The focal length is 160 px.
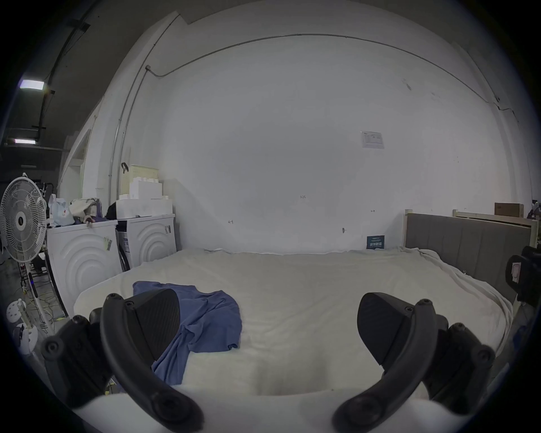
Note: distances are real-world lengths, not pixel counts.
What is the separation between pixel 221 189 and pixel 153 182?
66.0 cm

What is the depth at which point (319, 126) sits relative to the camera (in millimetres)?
1215

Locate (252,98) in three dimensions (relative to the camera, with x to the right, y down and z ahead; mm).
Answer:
(-181, -1175, 1290)

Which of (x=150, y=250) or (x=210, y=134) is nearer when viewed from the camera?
(x=150, y=250)

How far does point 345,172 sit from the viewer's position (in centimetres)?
120.8

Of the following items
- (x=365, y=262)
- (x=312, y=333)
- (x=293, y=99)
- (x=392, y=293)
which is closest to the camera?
(x=312, y=333)

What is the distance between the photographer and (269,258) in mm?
1128

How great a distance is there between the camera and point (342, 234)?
1.243 m

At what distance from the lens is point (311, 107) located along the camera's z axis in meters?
1.209

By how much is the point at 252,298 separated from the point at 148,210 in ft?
3.844

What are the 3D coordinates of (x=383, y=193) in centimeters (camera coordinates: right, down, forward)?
(96.8, -20.2, 115.3)

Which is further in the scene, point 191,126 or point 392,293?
point 191,126

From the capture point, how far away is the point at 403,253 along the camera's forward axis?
0.859 meters

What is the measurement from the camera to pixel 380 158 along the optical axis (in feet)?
3.721

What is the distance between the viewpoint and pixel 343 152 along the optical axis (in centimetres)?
119.7

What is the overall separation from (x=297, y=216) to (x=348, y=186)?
500mm

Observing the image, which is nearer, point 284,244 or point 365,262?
point 365,262

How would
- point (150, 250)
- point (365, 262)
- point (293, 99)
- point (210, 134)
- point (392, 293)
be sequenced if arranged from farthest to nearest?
point (210, 134) > point (293, 99) > point (150, 250) > point (365, 262) > point (392, 293)

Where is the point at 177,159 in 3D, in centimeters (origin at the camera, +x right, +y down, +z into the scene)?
(-103.1, -63.0, 149.6)

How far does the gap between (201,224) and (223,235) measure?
264mm

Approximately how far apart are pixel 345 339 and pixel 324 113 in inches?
61.63

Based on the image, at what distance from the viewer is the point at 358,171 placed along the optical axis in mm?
1186

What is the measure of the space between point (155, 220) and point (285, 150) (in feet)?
4.183
